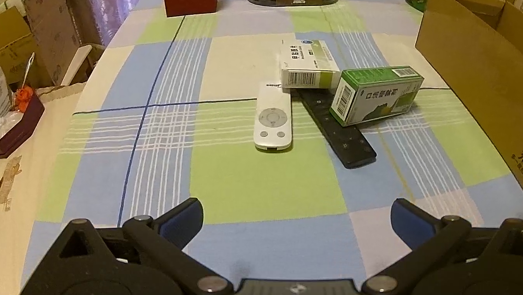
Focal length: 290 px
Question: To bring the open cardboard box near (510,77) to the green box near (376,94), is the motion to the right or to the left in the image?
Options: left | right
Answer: left

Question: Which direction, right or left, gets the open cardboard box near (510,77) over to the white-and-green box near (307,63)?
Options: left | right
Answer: left

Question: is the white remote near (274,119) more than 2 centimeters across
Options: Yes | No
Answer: Yes

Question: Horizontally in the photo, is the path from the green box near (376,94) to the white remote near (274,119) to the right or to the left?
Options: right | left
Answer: left

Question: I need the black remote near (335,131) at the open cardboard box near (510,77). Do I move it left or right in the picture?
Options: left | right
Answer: right

